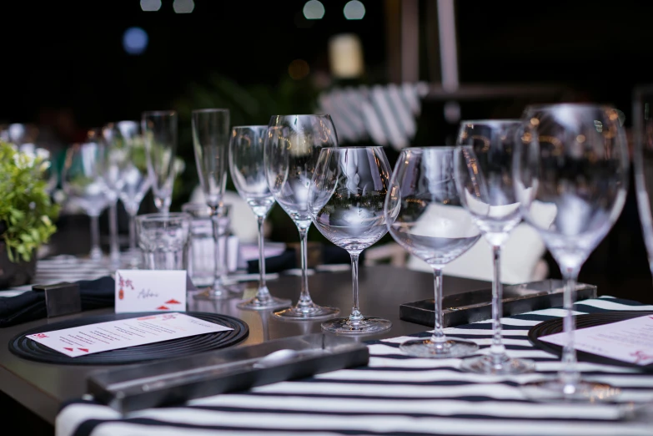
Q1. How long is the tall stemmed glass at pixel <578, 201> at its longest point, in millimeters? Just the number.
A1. 246

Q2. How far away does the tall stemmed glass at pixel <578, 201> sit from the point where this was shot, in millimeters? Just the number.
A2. 955

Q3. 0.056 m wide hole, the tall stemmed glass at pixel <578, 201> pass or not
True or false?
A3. False.

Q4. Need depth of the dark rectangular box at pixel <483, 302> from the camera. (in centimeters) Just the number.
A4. 126.3

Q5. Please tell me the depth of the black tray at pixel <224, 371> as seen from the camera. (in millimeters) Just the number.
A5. 1023

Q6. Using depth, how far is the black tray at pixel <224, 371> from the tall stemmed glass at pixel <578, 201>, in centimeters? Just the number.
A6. 34.2

